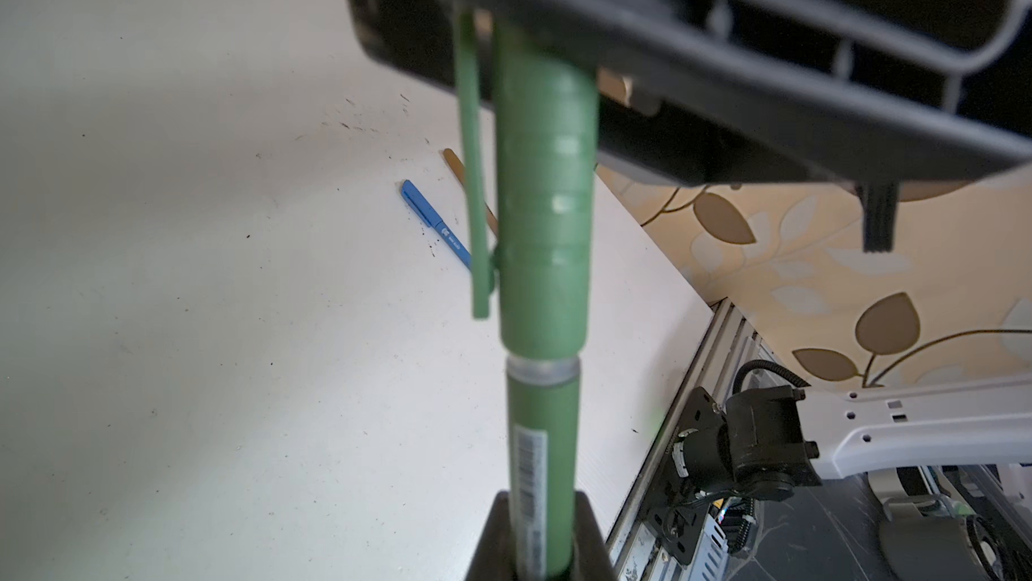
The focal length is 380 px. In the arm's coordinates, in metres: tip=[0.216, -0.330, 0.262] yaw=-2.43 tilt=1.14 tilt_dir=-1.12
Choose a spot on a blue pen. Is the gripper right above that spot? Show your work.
Blue pen: pixel (408, 191)
Spot straight below the gripper: (369, 559)
Offset right in the image ≈ -0.037 m (as if seen from straight overhead; perspective puts the point's pixel right of the landing spot)
Offset up in the image ≈ 0.315 m
Image right, in the arm's axes = (cos(yaw), sin(yaw)) = (cos(-2.43), sin(-2.43)) = (-0.757, -0.653)
Image up, in the arm's axes = (-sin(yaw), cos(yaw)) = (0.653, -0.757)
Move = offset right × image right + offset up × image up = -0.037 × (-0.757, -0.653) + 0.315 × (0.653, -0.757) = (0.234, -0.214) m
Goal = tip + move = (0.216, -0.330) + (0.234, -0.214) = (0.450, -0.544) m
Length of the move = √(0.234² + (-0.214)²) = 0.317 m
Lined up (within 0.02 m)? 0.317 ≥ 0.02, so no
